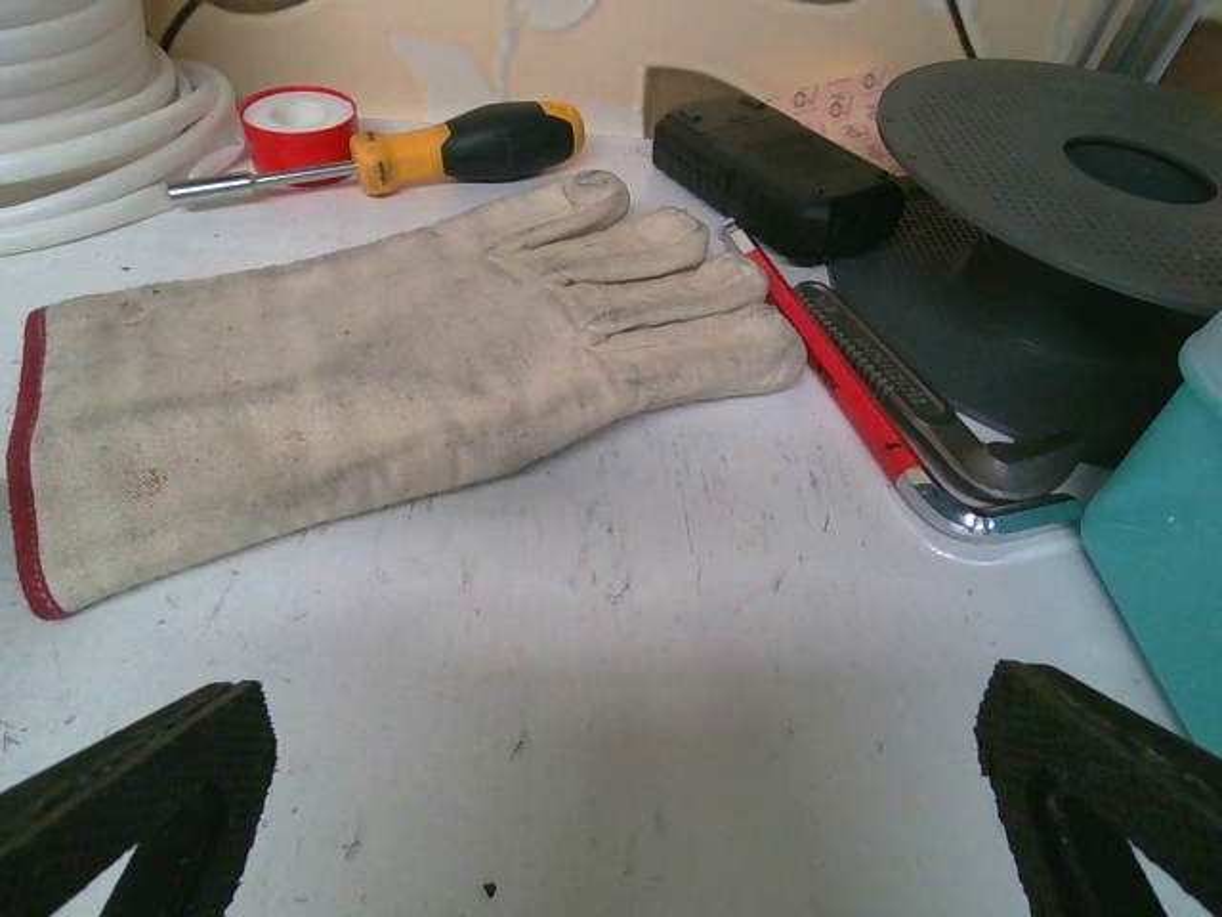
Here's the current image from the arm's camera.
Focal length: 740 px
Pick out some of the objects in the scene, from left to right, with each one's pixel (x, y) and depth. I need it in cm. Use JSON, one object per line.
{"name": "white cable coil", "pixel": [96, 121], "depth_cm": 29.2}
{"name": "beige fabric glove", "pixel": [167, 428], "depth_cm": 20.6}
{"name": "red tape roll", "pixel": [302, 127], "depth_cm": 32.5}
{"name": "yellow black screwdriver", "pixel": [491, 142], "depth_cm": 33.4}
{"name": "black plastic case", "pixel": [797, 191], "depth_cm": 31.0}
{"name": "teal plastic container", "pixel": [1152, 533], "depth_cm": 20.2}

